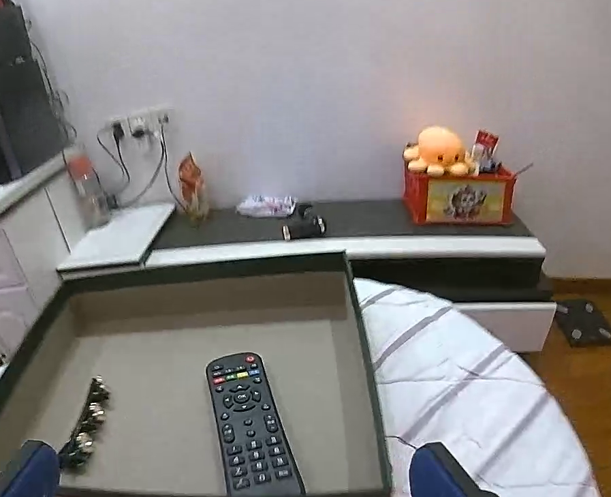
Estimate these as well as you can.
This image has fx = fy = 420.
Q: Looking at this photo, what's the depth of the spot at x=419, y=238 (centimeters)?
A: Along the camera's viewing axis, the spot at x=419, y=238 is 118 cm out.
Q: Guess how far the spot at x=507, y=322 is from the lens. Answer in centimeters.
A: Seen from the camera, the spot at x=507, y=322 lies at a depth of 115 cm.
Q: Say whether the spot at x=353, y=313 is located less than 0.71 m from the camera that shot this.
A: yes
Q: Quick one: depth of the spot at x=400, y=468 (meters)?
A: The spot at x=400, y=468 lies at roughly 0.24 m from the camera.
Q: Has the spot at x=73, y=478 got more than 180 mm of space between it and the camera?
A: yes
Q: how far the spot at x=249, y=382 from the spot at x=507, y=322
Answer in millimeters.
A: The straight-line distance between the spot at x=249, y=382 and the spot at x=507, y=322 is 1083 mm.
